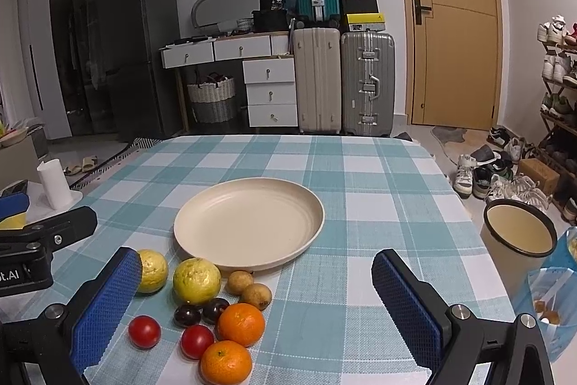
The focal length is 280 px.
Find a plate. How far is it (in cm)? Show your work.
Location: (249, 224)
Endpoints: (173, 225), (323, 223)
Span in the image = √((323 − 173)² + (225 − 223)²) = 150 px
True span ≈ 19.4 cm
Depth = focal length × true span / span in the image = 280 × 19.4 / 150 = 36.2 cm
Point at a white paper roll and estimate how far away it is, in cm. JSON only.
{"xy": [50, 170], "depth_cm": 59.6}
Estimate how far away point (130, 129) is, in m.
2.19
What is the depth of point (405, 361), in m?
0.17
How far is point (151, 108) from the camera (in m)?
2.04
